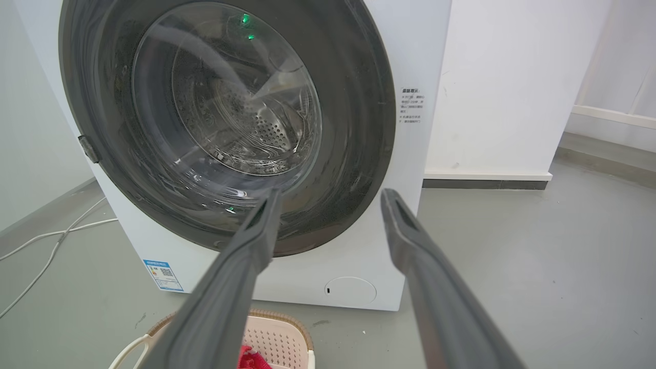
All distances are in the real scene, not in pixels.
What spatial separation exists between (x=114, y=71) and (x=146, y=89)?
0.05m

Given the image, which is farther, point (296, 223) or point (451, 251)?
point (451, 251)

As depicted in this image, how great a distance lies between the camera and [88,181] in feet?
4.08

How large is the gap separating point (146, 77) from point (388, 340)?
670 mm

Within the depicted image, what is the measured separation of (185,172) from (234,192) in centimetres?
9.3

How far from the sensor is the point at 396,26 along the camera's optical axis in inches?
11.05

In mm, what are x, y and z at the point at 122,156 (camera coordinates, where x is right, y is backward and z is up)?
(-342, -418, 47)

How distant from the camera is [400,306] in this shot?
1.996ft

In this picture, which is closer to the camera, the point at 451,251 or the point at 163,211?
the point at 163,211

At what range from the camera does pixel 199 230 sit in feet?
1.53

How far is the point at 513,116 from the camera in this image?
861mm

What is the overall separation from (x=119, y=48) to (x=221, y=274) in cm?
44.6

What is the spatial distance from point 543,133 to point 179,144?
1.12 meters

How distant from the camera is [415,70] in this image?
0.979ft

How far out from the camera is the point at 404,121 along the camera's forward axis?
1.079 ft

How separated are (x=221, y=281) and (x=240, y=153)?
450 millimetres

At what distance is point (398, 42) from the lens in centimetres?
28.7

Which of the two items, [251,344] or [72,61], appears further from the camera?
[251,344]

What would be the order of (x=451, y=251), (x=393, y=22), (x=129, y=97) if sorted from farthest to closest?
(x=451, y=251) → (x=129, y=97) → (x=393, y=22)

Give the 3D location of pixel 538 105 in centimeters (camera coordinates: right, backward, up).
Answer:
(71.5, -83.0, 26.4)

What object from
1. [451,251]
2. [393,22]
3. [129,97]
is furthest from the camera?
[451,251]

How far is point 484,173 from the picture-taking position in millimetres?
991

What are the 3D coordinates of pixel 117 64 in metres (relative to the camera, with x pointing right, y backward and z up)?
(-0.308, -0.362, 0.176)
